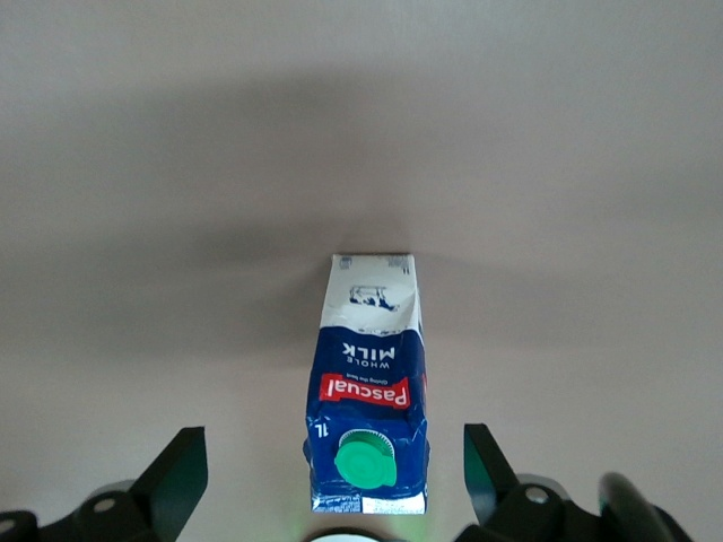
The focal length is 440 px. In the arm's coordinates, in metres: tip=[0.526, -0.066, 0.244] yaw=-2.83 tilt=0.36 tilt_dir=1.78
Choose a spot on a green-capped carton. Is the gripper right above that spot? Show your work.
Green-capped carton: pixel (367, 385)
Spot straight below the gripper: (359, 209)
Offset right in the image ~ 0.010 m
Offset up in the image ~ -0.056 m
Image right, in the arm's axes = (cos(yaw), sin(yaw)) = (cos(-2.83), sin(-2.83)) = (-0.952, -0.307)
Image up, in the arm's axes = (-sin(yaw), cos(yaw)) = (0.307, -0.952)
Move = offset right * image right + offset up * image up = 0.010 * (-0.952, -0.307) + (-0.056) * (0.307, -0.952) = (-0.027, 0.050) m
Goal = tip + move = (0.526, -0.066) + (-0.027, 0.050) = (0.499, -0.016) m
Length of the move = sqrt((-0.027)**2 + 0.050**2) = 0.057 m
Lined up (within 0.02 m)? 0.057 >= 0.02, so no
